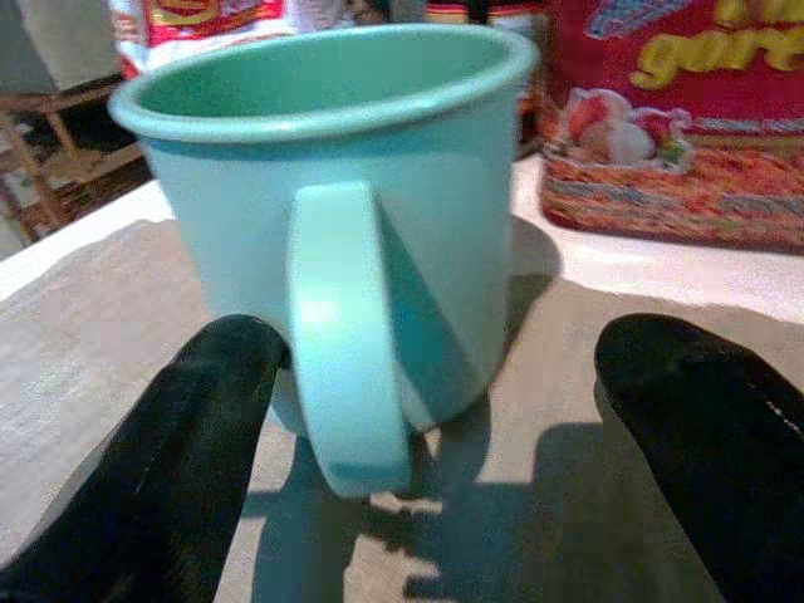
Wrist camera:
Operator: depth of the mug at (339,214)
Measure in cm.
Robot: 7.4
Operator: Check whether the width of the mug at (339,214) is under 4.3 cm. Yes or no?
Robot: No
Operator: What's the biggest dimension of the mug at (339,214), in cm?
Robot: 10.4
